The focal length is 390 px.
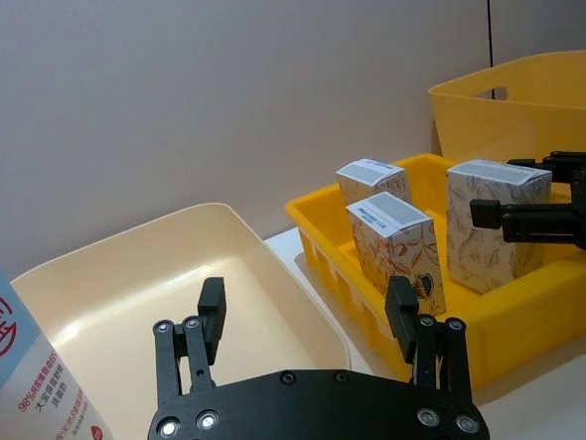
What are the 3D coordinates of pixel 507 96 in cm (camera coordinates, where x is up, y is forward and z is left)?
(18.1, 56.6, -31.4)

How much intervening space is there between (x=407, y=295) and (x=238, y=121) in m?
0.341

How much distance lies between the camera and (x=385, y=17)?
0.481 metres

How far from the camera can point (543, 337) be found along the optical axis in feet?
0.817

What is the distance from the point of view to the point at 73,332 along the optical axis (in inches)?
16.43

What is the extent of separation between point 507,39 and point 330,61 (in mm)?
289

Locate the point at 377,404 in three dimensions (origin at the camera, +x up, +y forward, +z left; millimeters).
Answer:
(-56, 118, -26)

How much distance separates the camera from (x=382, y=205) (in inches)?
11.06

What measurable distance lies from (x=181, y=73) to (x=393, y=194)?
0.260 m

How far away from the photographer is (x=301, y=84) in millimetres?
469

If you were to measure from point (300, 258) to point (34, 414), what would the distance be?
0.297 meters

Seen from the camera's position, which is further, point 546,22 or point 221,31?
point 546,22

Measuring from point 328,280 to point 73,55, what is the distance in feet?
1.079

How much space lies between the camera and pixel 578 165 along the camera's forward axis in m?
0.270

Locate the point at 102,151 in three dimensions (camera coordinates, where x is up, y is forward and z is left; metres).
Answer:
(0.073, 0.414, 0.203)

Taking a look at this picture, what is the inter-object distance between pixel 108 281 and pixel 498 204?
396mm

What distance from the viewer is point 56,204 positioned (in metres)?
0.415

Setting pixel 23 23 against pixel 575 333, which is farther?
pixel 23 23

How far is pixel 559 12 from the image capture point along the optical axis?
57.9cm

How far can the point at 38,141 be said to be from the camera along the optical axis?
15.35 inches

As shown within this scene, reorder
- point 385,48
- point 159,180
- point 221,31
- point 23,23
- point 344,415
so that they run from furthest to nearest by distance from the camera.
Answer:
point 385,48 > point 159,180 > point 221,31 > point 23,23 > point 344,415

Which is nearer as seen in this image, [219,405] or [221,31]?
[219,405]

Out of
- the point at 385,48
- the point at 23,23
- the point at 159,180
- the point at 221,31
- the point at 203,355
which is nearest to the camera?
the point at 203,355
